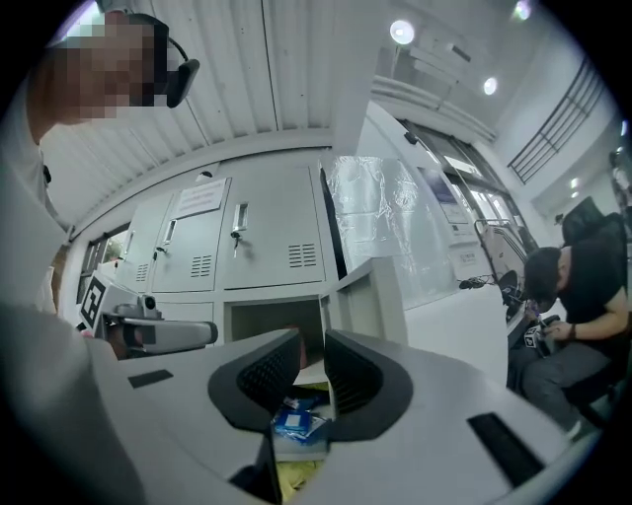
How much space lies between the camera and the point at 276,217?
0.41 metres

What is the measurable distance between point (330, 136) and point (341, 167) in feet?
3.01

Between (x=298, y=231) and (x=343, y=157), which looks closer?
(x=298, y=231)

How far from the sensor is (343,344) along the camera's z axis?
8.6cm

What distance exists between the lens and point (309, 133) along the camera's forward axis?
113.8cm

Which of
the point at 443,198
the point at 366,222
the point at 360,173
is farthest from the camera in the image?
the point at 443,198

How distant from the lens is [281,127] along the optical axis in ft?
3.69

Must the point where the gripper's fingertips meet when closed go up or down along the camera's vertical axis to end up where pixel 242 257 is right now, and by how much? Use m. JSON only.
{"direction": "up", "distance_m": 0.053}

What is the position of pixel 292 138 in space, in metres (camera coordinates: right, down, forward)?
(-0.174, -1.057, 1.108)

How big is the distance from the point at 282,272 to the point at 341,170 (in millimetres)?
488

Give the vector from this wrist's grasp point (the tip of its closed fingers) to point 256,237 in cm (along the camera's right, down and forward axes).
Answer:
(-14.7, -11.0, 28.5)

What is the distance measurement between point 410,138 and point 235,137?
1995 mm

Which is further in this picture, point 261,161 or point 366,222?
point 261,161

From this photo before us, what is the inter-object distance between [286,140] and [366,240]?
4.071 ft

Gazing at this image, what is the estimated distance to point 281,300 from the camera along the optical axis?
0.34 meters

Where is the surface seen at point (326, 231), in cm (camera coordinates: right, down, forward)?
(3.8, -7.2, 40.0)

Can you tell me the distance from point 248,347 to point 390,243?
0.48m

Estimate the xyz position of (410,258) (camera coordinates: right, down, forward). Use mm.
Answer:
(313, 3, 429)

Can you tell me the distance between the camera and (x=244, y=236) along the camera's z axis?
1.287 ft

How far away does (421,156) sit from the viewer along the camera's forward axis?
1.27 metres

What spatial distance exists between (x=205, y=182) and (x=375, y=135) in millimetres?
1828

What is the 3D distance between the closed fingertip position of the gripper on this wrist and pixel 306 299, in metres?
0.25

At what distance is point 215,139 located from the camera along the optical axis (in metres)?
1.08

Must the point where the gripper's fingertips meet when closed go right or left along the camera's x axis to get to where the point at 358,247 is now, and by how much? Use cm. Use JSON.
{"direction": "right", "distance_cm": 14.7}

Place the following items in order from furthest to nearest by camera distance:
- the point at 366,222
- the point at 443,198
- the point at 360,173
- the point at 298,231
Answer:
the point at 443,198 → the point at 360,173 → the point at 366,222 → the point at 298,231

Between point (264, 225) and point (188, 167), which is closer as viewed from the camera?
point (264, 225)

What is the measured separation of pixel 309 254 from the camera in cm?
37.7
